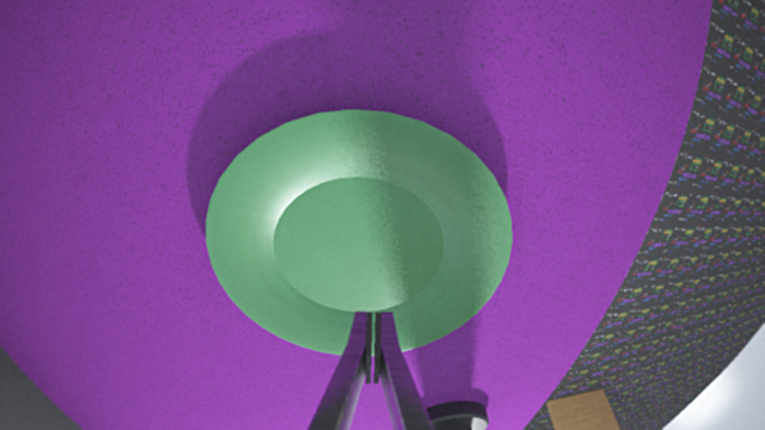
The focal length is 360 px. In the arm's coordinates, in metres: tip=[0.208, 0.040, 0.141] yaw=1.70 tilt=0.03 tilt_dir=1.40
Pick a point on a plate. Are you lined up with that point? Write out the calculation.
Plate: pixel (357, 229)
Spot straight below the gripper: (371, 213)
Offset right in the picture: about -0.009 m
Offset up in the picture: about -0.012 m
Picture right, in the arm's axes = (cos(yaw), sin(yaw)) = (cos(1.70), sin(1.70)) = (-0.129, 0.992)
Picture up, in the arm's axes = (-sin(yaw), cos(yaw)) = (-0.992, -0.129)
Move = offset right * picture right + offset up * picture up = -0.009 * (-0.129, 0.992) + (-0.012) * (-0.992, -0.129) = (0.013, -0.007) m
Target = tip + move = (0.208, 0.040) + (0.013, -0.007) = (0.221, 0.033) m
Length of the move = sqrt(0.013^2 + (-0.007)^2) = 0.015 m
Lined up (within 0.02 m)? 0.015 < 0.02, so yes
